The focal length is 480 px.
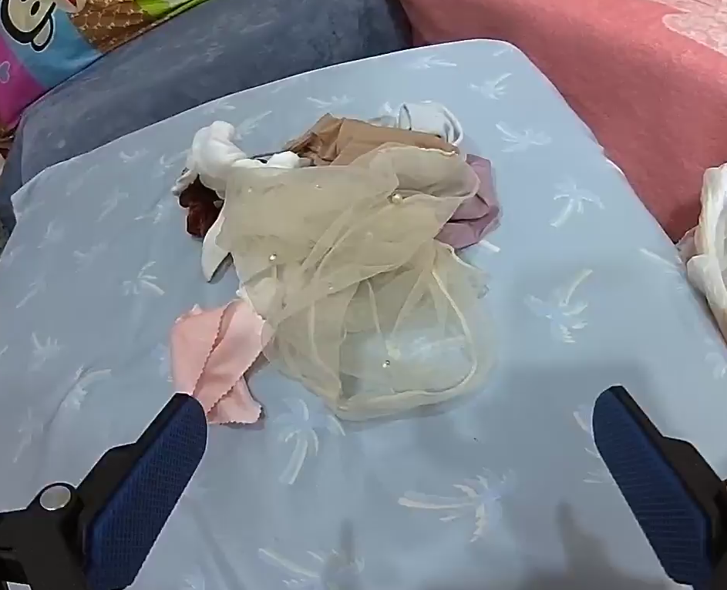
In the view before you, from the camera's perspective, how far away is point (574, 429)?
22.6 cm

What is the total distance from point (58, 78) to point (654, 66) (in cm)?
105.7

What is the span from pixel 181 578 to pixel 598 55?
1.945 feet

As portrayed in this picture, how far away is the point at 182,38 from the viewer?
77.4cm

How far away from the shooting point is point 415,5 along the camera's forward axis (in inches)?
25.94

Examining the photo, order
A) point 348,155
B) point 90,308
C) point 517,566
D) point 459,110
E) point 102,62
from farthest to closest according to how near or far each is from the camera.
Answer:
point 102,62, point 459,110, point 90,308, point 348,155, point 517,566

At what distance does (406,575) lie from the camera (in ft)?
0.667

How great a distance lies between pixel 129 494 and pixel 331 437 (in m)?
0.186

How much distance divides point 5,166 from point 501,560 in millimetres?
1104

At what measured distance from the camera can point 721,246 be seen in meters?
0.281

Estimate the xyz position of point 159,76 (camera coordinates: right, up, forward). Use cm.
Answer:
(-33.7, 34.3, 65.6)

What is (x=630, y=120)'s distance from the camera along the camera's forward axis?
1.441 feet

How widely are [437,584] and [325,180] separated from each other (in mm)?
222

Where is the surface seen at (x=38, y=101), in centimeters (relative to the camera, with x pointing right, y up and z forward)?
(-70.0, 38.7, 76.9)

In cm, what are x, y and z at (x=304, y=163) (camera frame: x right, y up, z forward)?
(-4.3, 9.3, 32.8)

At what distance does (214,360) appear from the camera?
28.1 centimetres

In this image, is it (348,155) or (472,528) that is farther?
(348,155)

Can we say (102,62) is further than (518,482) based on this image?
Yes

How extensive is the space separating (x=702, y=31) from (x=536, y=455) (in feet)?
1.531

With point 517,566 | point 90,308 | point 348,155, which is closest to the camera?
point 517,566

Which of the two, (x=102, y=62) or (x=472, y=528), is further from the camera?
(x=102, y=62)

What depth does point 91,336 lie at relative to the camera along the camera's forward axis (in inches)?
13.61

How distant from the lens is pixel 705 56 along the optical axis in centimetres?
33.1
